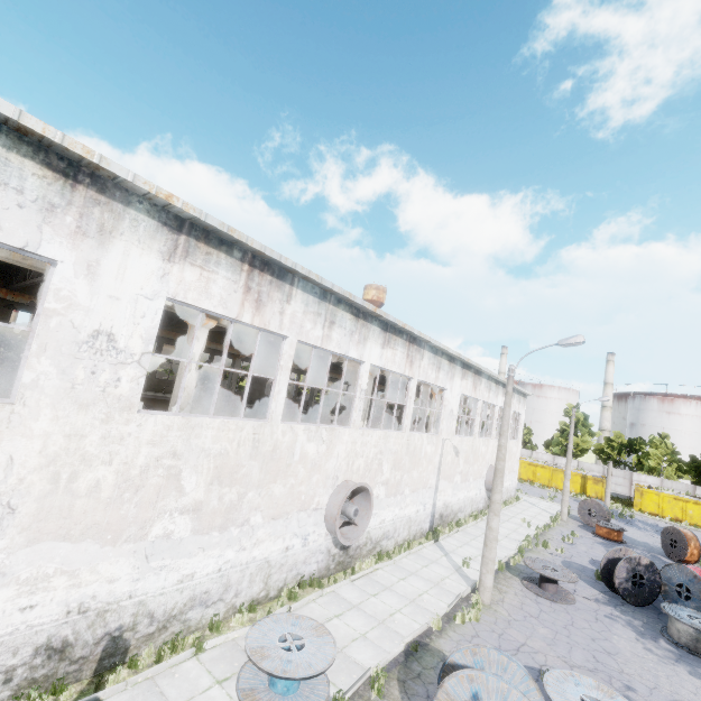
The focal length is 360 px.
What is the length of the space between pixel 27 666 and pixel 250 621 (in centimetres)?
491

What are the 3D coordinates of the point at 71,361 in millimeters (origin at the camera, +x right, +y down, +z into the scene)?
(-5295, 217, 6830)

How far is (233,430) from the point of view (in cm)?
967

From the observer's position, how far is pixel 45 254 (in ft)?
21.1

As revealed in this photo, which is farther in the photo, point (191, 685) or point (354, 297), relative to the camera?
point (354, 297)

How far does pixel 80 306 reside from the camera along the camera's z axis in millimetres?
6887

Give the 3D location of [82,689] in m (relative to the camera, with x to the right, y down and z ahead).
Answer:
(-5.28, 6.67, 7.10)

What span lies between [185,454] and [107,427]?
190cm

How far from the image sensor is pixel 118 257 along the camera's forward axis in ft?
24.1

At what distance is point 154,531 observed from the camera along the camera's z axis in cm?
820

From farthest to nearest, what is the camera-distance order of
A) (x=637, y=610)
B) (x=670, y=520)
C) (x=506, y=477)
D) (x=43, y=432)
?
(x=670, y=520), (x=506, y=477), (x=637, y=610), (x=43, y=432)

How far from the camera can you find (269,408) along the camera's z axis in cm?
1077

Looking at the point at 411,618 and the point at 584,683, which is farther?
the point at 411,618

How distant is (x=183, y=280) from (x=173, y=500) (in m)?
5.18

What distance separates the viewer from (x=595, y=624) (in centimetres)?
1321

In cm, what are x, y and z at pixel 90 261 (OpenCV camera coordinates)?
(-503, -171, 697)

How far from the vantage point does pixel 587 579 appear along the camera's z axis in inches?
684

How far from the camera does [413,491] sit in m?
17.9

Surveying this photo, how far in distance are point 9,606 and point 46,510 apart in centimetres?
161

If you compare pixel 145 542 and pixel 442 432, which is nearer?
pixel 145 542

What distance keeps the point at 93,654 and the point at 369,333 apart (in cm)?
1143

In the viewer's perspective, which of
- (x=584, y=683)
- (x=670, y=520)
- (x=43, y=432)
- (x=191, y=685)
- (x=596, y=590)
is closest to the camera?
(x=43, y=432)

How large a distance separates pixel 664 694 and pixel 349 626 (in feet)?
29.4
